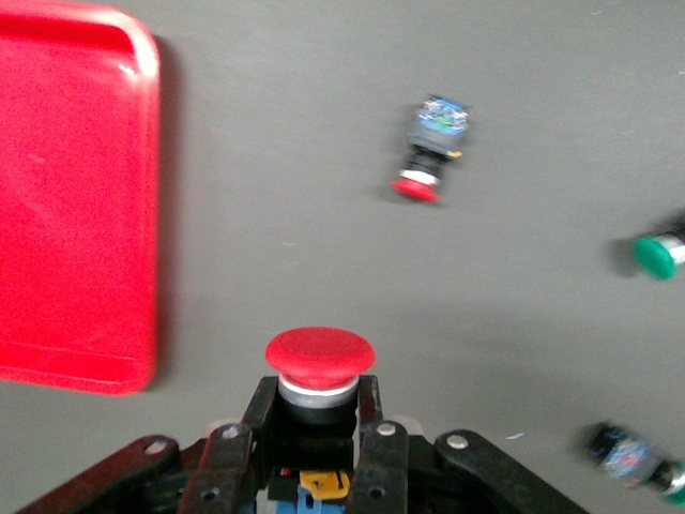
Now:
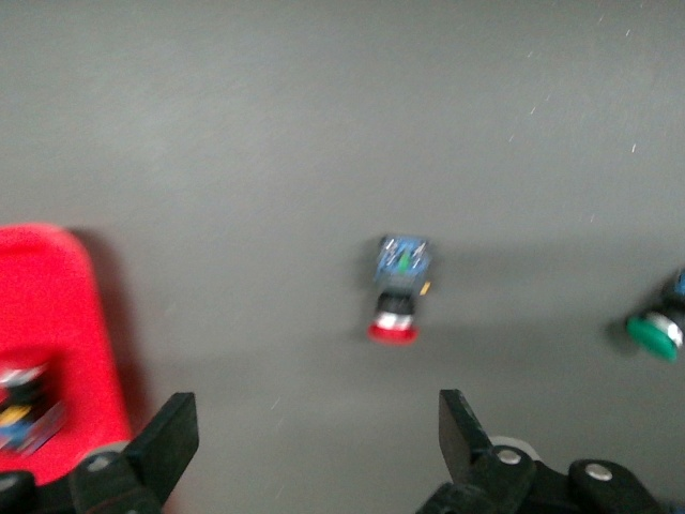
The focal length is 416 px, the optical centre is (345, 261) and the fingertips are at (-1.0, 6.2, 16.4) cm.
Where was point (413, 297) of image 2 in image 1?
[445, 158]
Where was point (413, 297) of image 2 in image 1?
[445, 157]
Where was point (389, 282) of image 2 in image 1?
[426, 135]
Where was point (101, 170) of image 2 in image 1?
out of view
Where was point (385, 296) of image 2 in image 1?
[420, 150]
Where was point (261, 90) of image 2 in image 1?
out of view
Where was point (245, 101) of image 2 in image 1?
out of view
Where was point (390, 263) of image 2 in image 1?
[430, 119]
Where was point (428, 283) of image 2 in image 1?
[460, 151]
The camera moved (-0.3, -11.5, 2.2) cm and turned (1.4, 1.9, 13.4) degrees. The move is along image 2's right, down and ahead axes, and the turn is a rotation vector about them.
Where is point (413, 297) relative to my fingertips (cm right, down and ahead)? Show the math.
In image 1: (445, 158)
Lens distortion: small
With the camera's turn undone = (445, 158) rotated by (-1.4, -1.9, -13.4) degrees = (405, 151)
Disparity in y = 151 - 297 = -146 px
Pixels from centre = 151 - 261 = -110 px
Depth = (focal length × move down - pixels from centre × move ahead) / disparity = (416 × (-11.5) - (-110) × 2.2) / (-146) = (-4784 - (-242)) / (-146) = -4542 / (-146) = 31.1 cm
Right of the camera = (x - centre x) × depth / focal length = (413 - 345) × 31.1 / 416 = 5.1 cm
Down from the camera = (y - centre y) × depth / focal length = (297 - 261) × 31.1 / 416 = 2.7 cm
Offset = (right, down, depth) - fingertips = (5.1, 2.7, 31.1) - (-1.0, 6.2, 16.4) = (6.1, -3.5, 14.7) cm
If I closed now, would that point be between the fingertips? no
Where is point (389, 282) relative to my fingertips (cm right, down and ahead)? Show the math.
In image 1: (426, 135)
Lens distortion: small
With the camera's turn undone = (426, 135) rotated by (-1.4, -1.9, -13.4) degrees = (382, 133)
Disparity in y = 133 - 282 = -149 px
Pixels from centre = 133 - 261 = -128 px
Depth = (focal length × move down - pixels from centre × move ahead) / disparity = (416 × (-11.5) - (-128) × 2.2) / (-149) = (-4784 - (-281.6)) / (-149) = -4502.4 / (-149) = 30.2 cm
Right of the camera = (x - centre x) × depth / focal length = (389 - 345) × 30.2 / 416 = 3.2 cm
Down from the camera = (y - centre y) × depth / focal length = (282 - 261) × 30.2 / 416 = 1.5 cm
Offset = (right, down, depth) - fingertips = (3.2, 1.5, 30.2) - (-1.0, 6.2, 16.4) = (4.2, -4.7, 13.8) cm
If I closed now, would that point be between the fingertips? no
